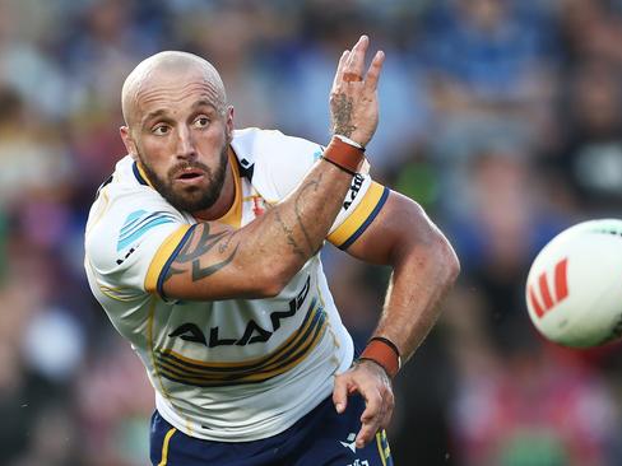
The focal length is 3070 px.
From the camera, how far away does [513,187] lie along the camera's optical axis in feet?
76.3

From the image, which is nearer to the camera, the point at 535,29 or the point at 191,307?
the point at 191,307

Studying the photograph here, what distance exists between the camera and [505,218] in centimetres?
2278

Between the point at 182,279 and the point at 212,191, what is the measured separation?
0.84 m

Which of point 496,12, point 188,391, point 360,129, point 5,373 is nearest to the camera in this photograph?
point 360,129

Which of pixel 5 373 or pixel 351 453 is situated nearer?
pixel 351 453

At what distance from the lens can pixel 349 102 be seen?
10695mm

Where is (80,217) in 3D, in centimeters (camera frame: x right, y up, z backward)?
(-174, 12, -2316)

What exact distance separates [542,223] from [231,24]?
3.73 m

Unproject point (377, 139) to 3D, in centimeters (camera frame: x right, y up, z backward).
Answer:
(54, 76, -2491)

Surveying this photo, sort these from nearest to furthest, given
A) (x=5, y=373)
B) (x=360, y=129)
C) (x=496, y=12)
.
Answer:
(x=360, y=129)
(x=5, y=373)
(x=496, y=12)

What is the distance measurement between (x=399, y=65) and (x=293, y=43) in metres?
0.93

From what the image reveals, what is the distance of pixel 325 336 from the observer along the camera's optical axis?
12.7 meters

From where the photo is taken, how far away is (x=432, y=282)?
40.4ft

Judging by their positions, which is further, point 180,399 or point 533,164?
point 533,164

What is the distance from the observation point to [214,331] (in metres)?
12.0

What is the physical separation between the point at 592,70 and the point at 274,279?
15.0 m

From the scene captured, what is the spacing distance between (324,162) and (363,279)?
10.6 metres

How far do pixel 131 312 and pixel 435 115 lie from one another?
45.2ft

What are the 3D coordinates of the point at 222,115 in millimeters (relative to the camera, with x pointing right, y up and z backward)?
(-336, 447, -11641)

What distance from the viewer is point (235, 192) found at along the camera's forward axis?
11977 mm

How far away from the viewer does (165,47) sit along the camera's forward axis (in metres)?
26.2

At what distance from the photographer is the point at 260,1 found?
2734cm
